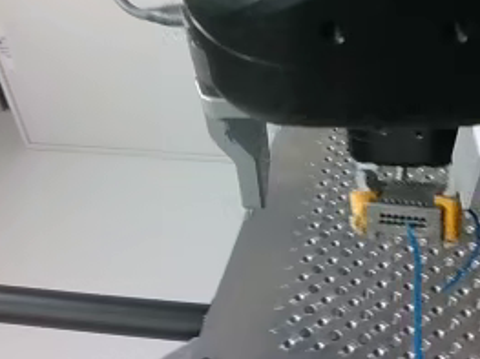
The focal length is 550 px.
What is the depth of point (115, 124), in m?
1.713
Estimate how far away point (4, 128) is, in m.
1.924
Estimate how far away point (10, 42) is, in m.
1.582
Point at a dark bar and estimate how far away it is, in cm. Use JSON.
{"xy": [50, 308], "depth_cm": 44.0}
